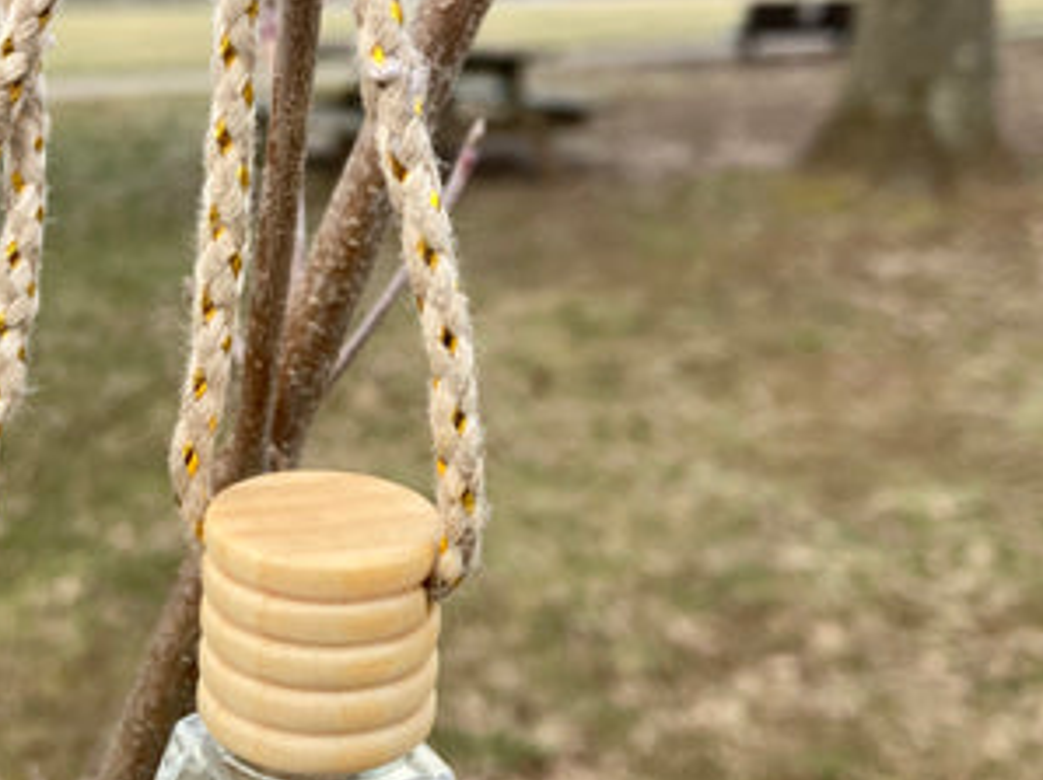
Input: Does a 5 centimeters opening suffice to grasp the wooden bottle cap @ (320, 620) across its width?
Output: yes
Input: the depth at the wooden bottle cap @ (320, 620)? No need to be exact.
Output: 21 centimeters
